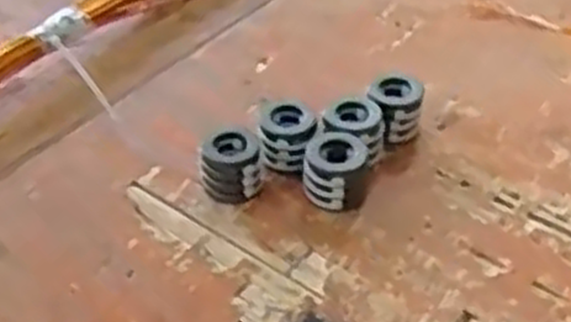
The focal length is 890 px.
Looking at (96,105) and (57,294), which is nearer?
(57,294)

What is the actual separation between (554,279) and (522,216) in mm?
64

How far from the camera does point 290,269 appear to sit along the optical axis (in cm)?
65.3

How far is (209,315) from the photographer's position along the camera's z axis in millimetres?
623

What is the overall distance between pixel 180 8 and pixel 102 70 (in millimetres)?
128

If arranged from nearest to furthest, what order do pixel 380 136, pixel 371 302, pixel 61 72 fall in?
pixel 371 302
pixel 380 136
pixel 61 72

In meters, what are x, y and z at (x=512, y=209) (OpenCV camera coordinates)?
(0.175, 0.037, 0.703)

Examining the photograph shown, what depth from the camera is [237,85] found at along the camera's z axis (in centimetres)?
83.3

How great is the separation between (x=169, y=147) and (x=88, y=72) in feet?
0.455

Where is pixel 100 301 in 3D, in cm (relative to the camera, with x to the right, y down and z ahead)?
(-13.3, 10.1, 63.2)

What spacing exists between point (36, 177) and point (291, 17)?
334mm

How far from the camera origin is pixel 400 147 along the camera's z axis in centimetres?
75.5

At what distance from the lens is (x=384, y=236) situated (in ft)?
2.238

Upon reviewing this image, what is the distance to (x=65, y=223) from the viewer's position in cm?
68.2

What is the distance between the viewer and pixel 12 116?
2.605 ft

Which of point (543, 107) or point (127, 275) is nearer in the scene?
point (127, 275)

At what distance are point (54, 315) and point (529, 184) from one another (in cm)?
38.3

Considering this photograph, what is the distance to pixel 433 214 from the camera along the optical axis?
2.286 ft

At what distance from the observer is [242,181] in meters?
0.690

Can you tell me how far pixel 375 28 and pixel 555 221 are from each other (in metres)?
0.299

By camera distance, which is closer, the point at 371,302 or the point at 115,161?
the point at 371,302

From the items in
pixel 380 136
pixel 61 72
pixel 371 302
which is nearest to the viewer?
pixel 371 302

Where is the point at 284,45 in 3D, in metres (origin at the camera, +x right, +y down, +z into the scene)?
(-0.002, -0.115, 0.887)
